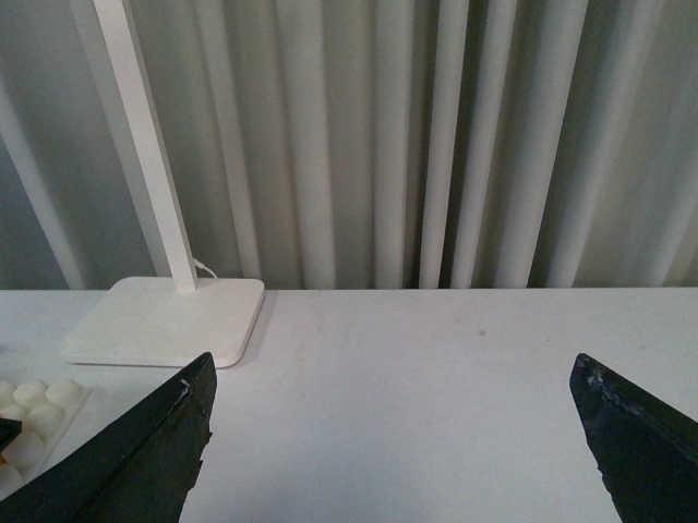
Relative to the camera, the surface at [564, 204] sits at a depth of 56.4 cm.
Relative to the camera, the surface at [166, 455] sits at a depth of 7.7 cm.
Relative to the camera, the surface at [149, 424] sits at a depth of 7.4 cm.
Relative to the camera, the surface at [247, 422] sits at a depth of 40.4 cm.
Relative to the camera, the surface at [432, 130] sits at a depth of 51.4 cm.
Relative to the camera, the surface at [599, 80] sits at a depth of 48.4 cm.
